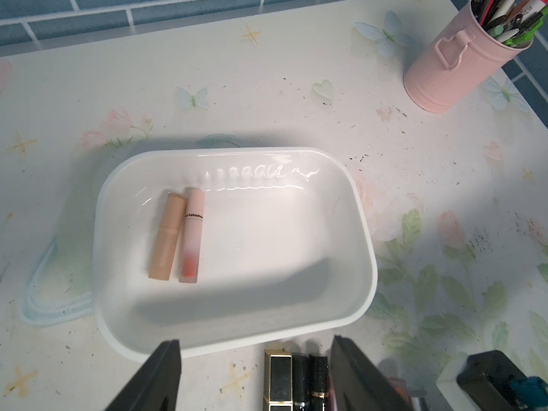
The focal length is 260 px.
Prompt: Which side edge of the image is the white storage box seen at [367, 261] not close to, left or right?
Response: left

Prompt: Are both of these false from the camera's view: 'the pink tube seen at [191, 235] is left of the gripper' and 'the gripper is right of the pink tube seen at [191, 235]'?
Response: no

Prompt: On which side of the pink tube seen at [191, 235], left or right as the camera sees it, should a brace go so it doesn't tip when the gripper pulls it sideways?
Response: right

